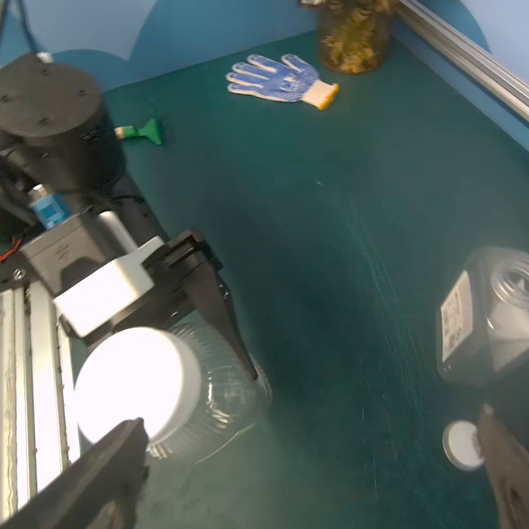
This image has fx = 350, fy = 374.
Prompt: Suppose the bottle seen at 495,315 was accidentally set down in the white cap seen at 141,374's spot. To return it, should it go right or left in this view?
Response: right

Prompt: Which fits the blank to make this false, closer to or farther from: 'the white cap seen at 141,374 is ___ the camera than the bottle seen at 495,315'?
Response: farther from

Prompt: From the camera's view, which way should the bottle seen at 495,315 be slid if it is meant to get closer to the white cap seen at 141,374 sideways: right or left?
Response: left

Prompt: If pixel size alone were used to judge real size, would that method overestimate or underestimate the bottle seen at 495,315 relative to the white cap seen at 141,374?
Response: underestimate

